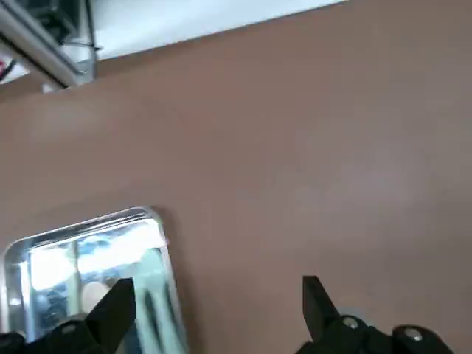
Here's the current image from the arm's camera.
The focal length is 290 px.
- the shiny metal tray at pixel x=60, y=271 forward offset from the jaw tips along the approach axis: 0.20 m
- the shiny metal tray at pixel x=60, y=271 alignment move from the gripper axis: 0.22 m left, 0.09 m down
